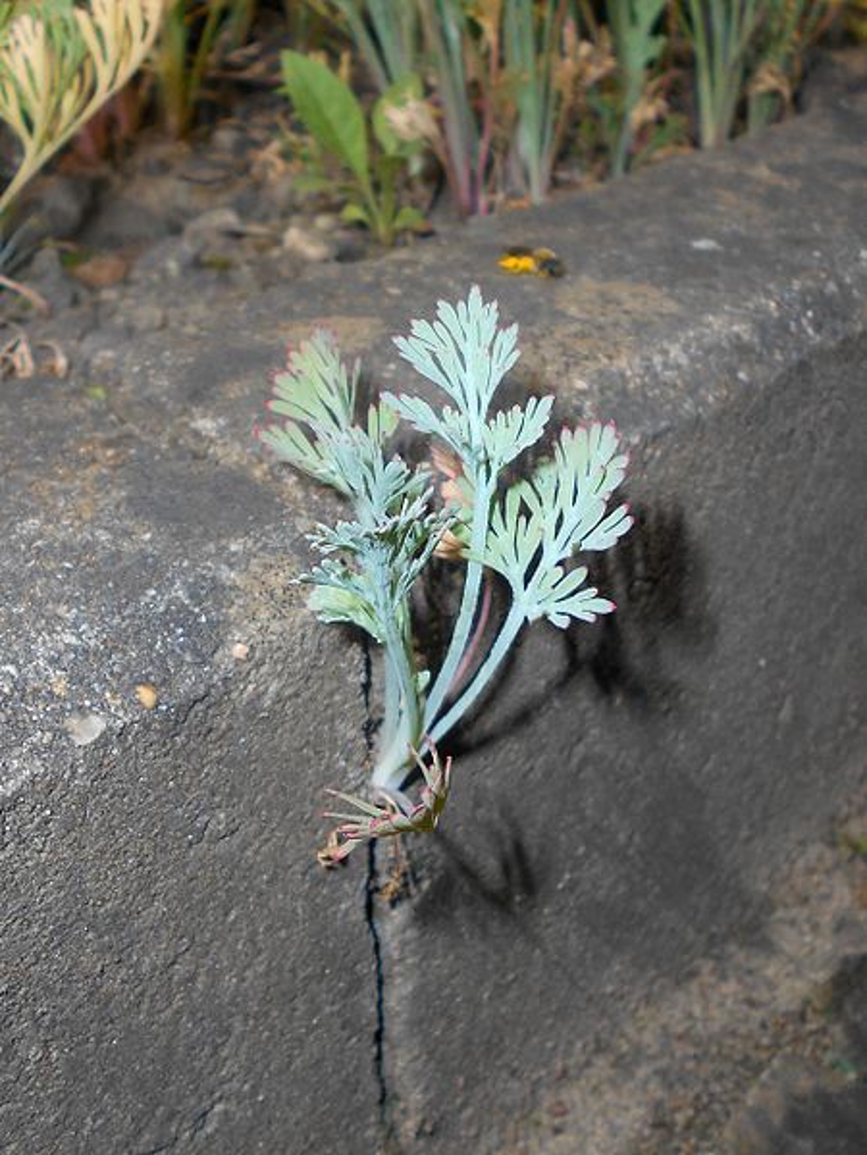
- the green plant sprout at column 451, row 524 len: 10 centimeters
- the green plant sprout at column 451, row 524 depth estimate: 43 centimeters
